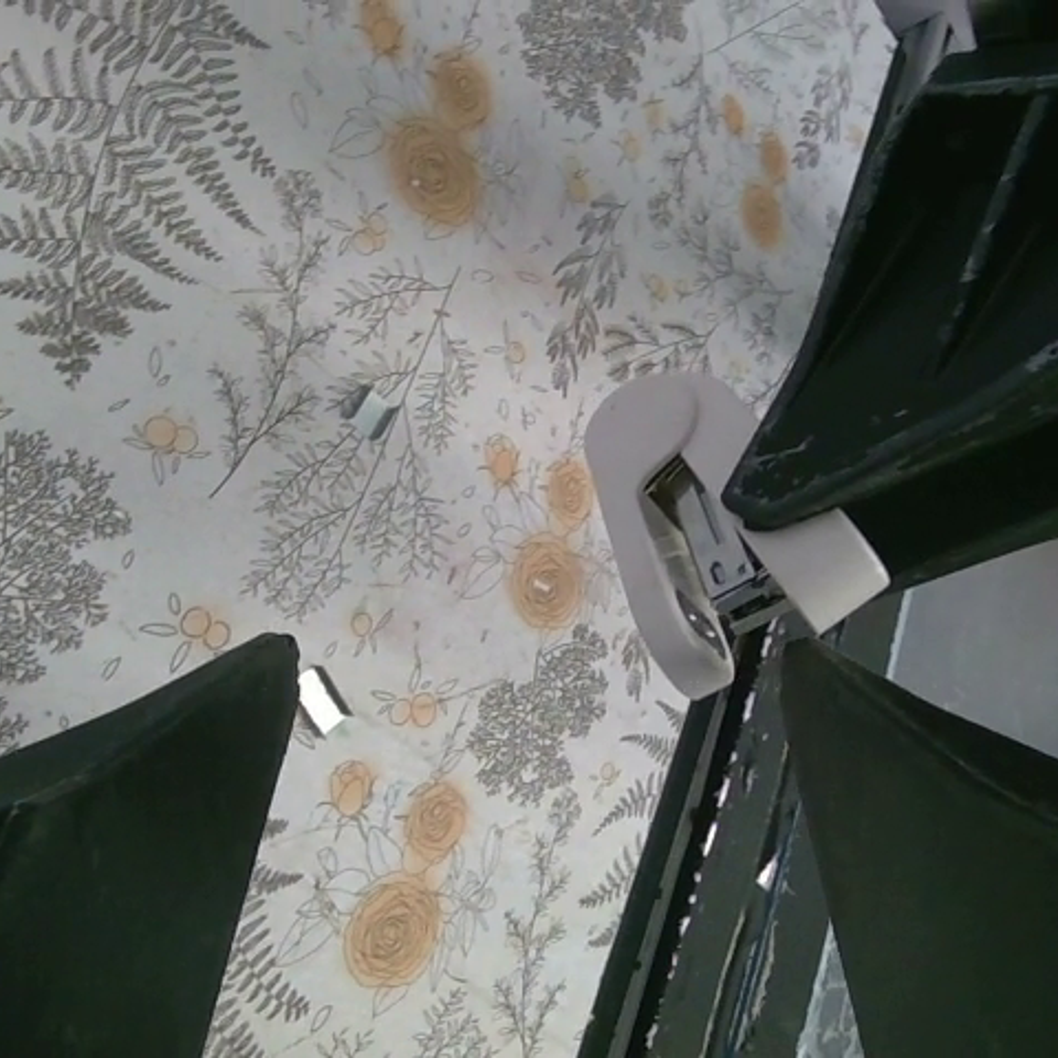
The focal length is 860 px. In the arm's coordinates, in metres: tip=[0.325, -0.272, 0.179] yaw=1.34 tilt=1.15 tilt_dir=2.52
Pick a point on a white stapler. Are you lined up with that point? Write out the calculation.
White stapler: at (668, 439)
Spot straight below the gripper: (199, 649)
Offset right in the picture ≈ 0.028 m
Offset up in the picture ≈ 0.039 m
Picture right, in the arm's axes = (cos(yaw), sin(yaw)) = (cos(1.34), sin(1.34)) = (0.229, 0.973)
Picture up, in the arm's axes = (-sin(yaw), cos(yaw)) = (-0.973, 0.229)
Move = offset right * picture right + offset up * picture up = 0.028 * (0.229, 0.973) + 0.039 * (-0.973, 0.229) = (-0.032, 0.036) m
Target = tip + move = (0.325, -0.272) + (-0.032, 0.036) = (0.293, -0.236) m
Distance to move = sqrt((-0.032)^2 + 0.036^2) = 0.048 m
Lined up (within 0.02 m)? 0.048 >= 0.02, so no
